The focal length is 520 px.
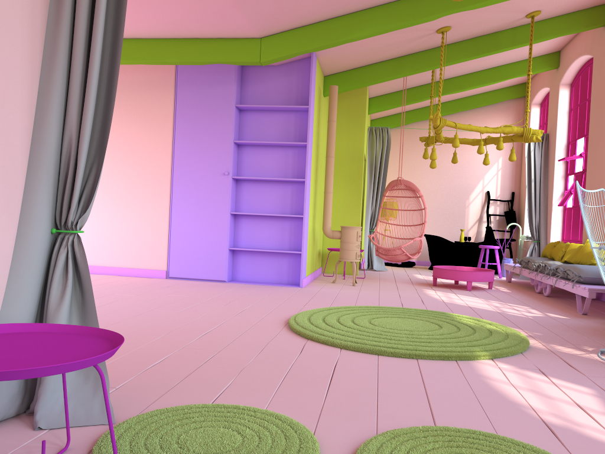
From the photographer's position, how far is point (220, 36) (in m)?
6.03

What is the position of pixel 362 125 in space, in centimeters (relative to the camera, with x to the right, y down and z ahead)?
(101, -181, 882)

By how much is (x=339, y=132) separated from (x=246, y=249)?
308 centimetres

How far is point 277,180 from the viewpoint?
688 centimetres

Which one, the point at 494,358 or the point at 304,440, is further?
the point at 494,358

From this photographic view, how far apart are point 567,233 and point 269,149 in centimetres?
558

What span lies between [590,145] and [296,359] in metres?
6.55

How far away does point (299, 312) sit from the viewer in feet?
16.2

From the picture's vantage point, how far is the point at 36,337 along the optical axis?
1717 millimetres

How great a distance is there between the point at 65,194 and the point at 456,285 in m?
6.79

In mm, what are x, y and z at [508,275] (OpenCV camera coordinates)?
(3591, 732, 9111)

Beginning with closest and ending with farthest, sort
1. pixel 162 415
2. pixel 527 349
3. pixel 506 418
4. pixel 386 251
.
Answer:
pixel 162 415 → pixel 506 418 → pixel 527 349 → pixel 386 251

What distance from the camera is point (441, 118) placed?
273 inches

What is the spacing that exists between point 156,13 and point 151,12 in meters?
0.05

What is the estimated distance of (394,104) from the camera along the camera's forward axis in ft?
32.0

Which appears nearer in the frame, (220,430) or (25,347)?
(25,347)

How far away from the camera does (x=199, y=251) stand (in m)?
6.95

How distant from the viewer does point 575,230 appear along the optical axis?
28.8 feet

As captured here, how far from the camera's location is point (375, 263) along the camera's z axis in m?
9.97

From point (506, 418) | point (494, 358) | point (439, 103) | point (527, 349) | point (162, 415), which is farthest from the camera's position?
point (439, 103)

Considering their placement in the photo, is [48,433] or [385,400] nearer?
[48,433]

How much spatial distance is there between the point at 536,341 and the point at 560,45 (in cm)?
686

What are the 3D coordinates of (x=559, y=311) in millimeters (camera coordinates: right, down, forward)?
(2879, 874, 5863)
